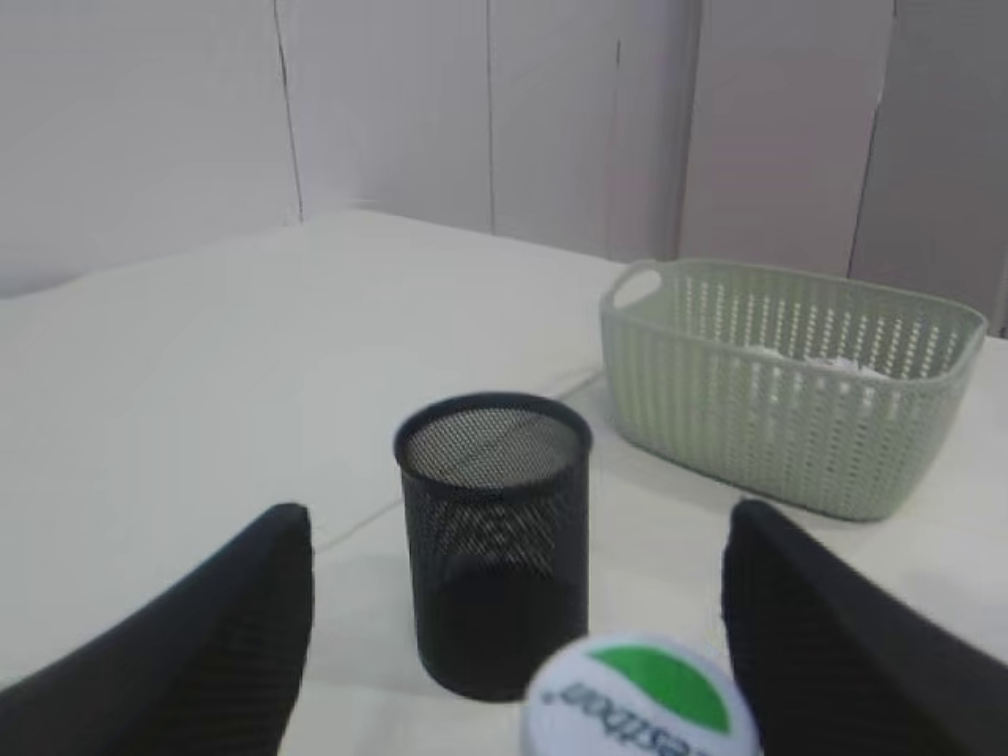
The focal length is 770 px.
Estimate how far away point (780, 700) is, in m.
0.10
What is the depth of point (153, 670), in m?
0.07
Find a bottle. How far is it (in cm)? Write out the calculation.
Location: (618, 693)
Endpoints: (526, 695), (741, 695)
Size in pixels = 741 - 526 = 215 px
Physical size ~ 2.8 cm
Distance = focal length * physical size / size in pixels = 770 * 2.8 / 215 = 10.0 cm
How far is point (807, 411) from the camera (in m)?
0.41
